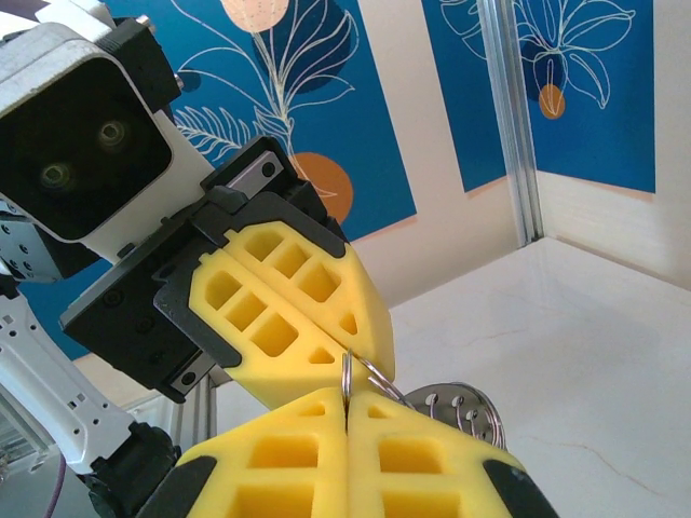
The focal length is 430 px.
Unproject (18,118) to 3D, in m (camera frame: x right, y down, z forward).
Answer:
(-0.073, -0.032, 0.094)

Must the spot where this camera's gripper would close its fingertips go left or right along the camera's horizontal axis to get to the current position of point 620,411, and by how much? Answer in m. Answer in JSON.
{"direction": "right", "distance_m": 0.307}

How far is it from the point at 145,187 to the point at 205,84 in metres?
0.60

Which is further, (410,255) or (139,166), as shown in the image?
(410,255)

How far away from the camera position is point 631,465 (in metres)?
0.41

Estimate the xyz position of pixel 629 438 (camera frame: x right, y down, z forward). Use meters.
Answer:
(0.298, 0.187, 0.437)

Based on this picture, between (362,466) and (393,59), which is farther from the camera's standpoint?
(393,59)

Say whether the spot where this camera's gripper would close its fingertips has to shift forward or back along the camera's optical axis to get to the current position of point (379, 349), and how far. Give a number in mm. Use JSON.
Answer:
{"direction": "forward", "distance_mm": 20}

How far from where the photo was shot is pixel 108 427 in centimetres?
45.0

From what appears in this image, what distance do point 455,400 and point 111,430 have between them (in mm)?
462

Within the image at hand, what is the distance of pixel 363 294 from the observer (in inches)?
4.68

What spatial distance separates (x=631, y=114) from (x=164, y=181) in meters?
0.67

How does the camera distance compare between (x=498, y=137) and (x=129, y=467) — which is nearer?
(x=129, y=467)

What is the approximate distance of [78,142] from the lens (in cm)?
10.7

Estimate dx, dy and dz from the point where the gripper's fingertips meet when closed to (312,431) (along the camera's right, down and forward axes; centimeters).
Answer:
(-0.7, -0.4, -2.2)

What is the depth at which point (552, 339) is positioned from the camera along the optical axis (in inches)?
23.57

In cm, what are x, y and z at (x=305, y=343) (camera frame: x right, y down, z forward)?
(-1.0, 2.3, 11.3)

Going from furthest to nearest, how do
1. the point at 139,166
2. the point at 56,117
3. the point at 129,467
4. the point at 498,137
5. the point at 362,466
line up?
the point at 498,137
the point at 129,467
the point at 139,166
the point at 56,117
the point at 362,466

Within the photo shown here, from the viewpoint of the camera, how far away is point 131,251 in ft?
0.47

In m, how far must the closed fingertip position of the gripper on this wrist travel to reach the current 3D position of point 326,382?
0.02

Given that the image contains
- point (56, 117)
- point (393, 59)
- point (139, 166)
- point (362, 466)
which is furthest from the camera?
point (393, 59)

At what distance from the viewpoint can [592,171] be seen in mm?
700

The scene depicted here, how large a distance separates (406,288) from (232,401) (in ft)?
1.31

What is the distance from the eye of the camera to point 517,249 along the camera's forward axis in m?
0.92

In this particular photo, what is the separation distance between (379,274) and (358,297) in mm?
735

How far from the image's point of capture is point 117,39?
0.11m

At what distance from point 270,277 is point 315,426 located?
0.06m
